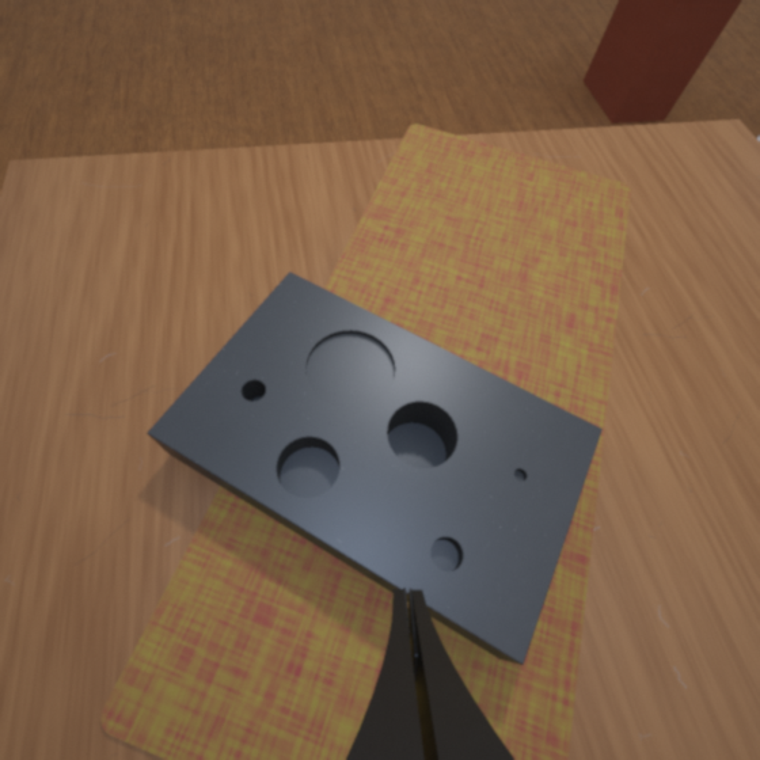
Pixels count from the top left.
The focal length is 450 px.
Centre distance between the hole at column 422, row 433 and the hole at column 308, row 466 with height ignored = 63 mm
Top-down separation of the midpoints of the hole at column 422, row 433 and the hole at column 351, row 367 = 56 mm
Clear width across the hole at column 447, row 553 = 16 mm
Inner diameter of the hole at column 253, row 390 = 13 mm
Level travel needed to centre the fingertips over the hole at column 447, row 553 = 39 mm
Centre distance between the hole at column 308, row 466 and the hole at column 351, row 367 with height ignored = 62 mm
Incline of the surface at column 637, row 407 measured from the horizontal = 0 degrees
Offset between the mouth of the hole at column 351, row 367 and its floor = 4 mm
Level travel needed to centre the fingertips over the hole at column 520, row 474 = 96 mm
